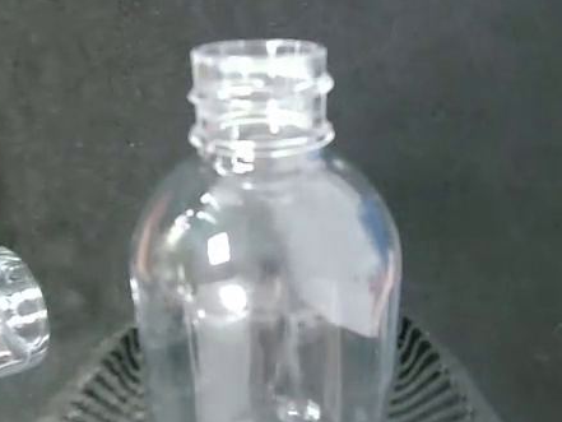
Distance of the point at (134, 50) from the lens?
Looks like 8.6 in.

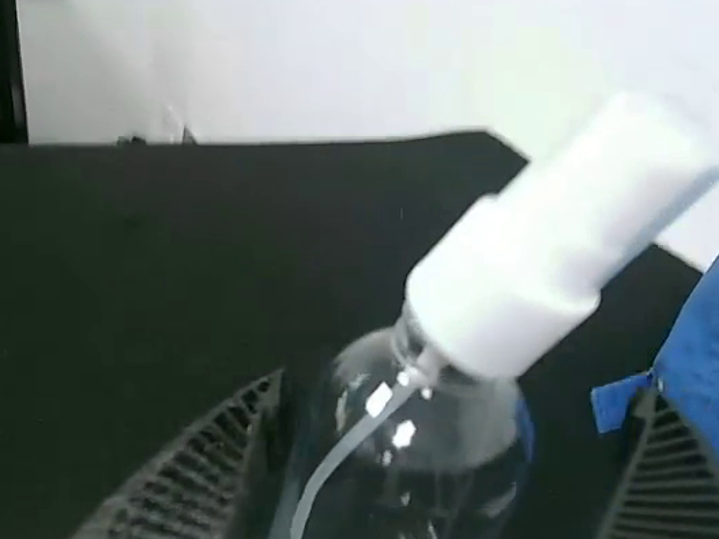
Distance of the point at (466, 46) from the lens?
Looks like 22.3 in.

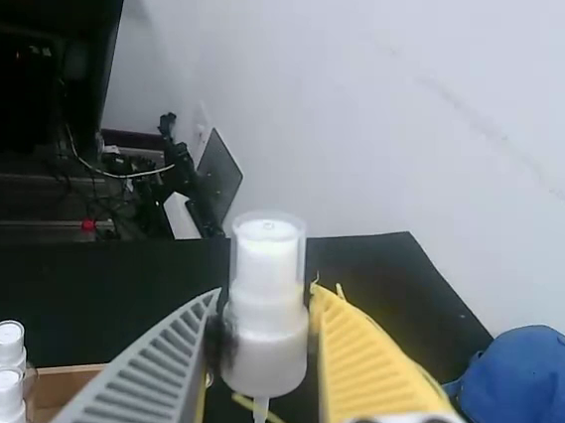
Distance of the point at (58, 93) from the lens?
Looks like 69.1 in.

